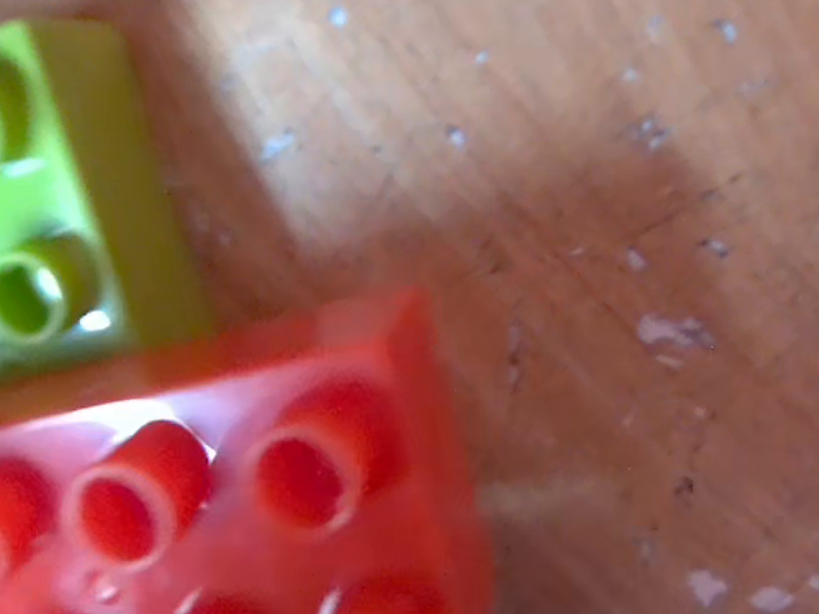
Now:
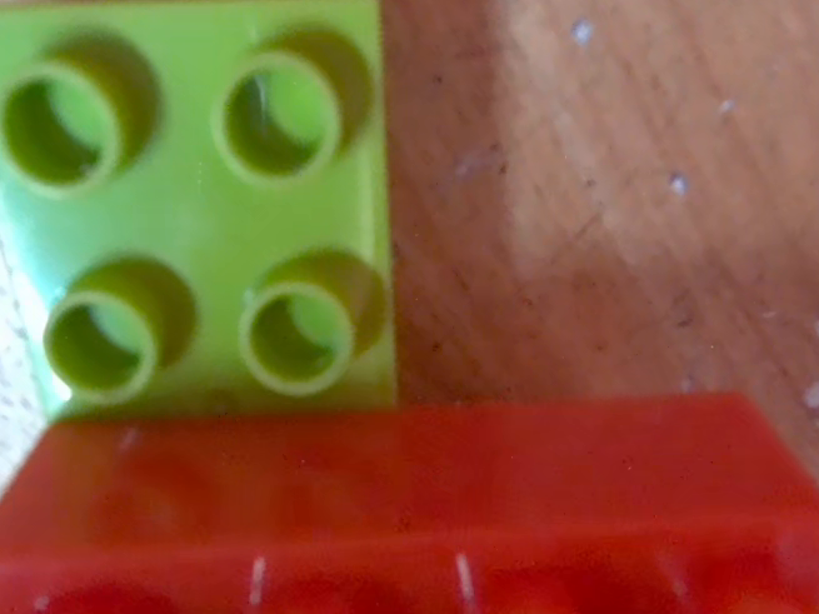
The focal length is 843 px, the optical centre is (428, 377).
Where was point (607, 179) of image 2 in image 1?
[390, 142]
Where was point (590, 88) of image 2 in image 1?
[356, 63]
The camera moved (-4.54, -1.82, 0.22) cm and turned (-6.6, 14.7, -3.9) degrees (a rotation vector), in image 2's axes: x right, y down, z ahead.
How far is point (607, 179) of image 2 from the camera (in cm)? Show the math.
In image 1: (390, 142)
Lens distortion: small, but non-square pixels can throw off triangulation
Estimated depth ≈ 8.8 cm
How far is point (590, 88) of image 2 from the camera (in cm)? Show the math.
In image 1: (356, 63)
Lens distortion: small, but non-square pixels can throw off triangulation
Estimated depth ≈ 8.4 cm
